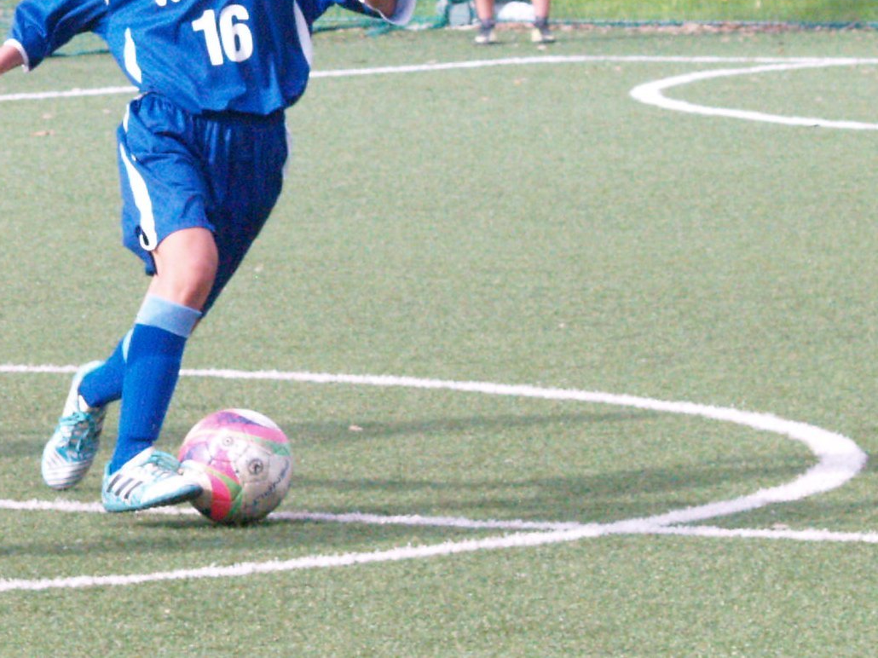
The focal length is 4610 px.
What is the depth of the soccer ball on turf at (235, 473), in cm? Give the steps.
Endpoints: (234, 408), (234, 524)
Real span ~ 24.5 cm
Apparent span = 524 - 408 = 116 px
Distance = focal length * real span / apparent span = 4610 * 24.5 / 116 = 973.7 cm
